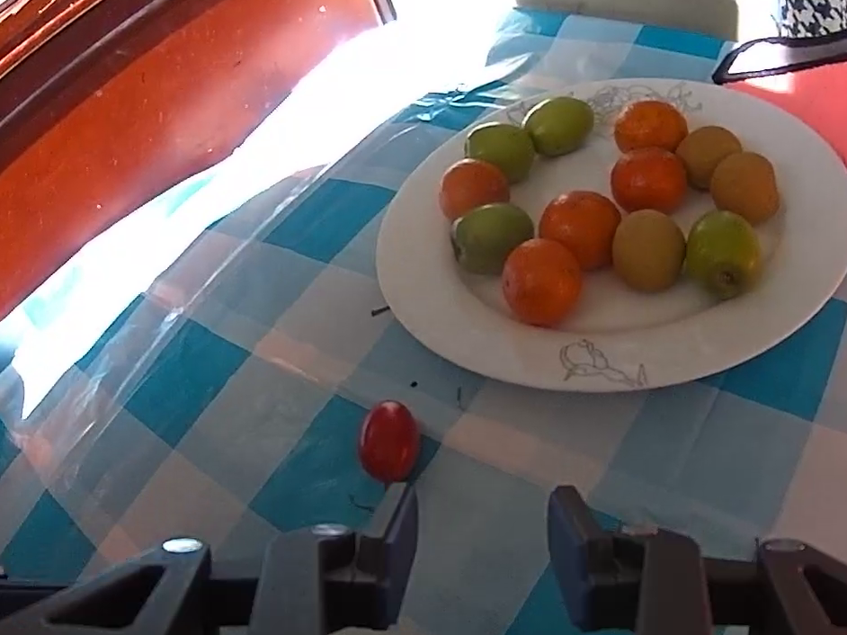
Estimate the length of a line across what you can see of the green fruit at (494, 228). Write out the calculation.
Real span ≈ 3.2 cm
Edge pixels: (460, 266), (515, 206)
Span in the image = √((515 − 460)² + (266 − 206)²) = 81 px
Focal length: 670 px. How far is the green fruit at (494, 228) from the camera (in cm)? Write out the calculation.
Distance from the camera = focal length × real span ÷ span in the image = 670 × 3.2 ÷ 81 = 26.5 cm
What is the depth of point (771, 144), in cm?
27.5
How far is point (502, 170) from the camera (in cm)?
29.7
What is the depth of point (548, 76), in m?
0.389
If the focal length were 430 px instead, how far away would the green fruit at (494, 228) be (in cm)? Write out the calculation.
Distance from the camera = focal length × real span ÷ span in the image = 430 × 3.2 ÷ 81 = 17.0 cm
